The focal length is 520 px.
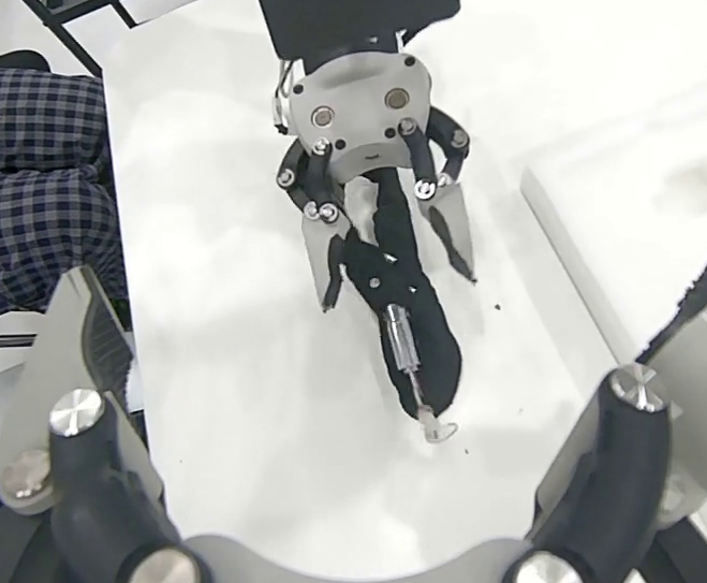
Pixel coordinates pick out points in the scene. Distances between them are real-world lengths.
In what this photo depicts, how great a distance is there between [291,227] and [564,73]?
0.285m

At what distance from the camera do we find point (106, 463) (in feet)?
0.260

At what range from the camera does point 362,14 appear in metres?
0.167

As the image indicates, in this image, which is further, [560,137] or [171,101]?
[171,101]

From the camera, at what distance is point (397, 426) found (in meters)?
0.382

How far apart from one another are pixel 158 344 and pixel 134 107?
0.880 feet

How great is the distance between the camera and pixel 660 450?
0.072 metres

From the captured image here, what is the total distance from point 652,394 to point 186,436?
395 mm

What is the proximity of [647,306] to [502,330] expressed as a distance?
0.102 metres

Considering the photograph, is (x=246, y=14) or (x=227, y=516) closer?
(x=227, y=516)

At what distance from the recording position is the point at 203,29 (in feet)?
1.823

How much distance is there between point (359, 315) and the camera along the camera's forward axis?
413 mm

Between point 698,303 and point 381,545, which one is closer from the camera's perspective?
point 698,303

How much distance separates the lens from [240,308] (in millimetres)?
438

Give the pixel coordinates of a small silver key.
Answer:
(435, 428)

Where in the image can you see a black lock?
(409, 305)

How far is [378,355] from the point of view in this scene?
400 mm

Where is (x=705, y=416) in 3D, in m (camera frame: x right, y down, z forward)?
(0.052, 0.019, 0.074)

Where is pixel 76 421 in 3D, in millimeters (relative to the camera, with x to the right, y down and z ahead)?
(-44, 20, 83)
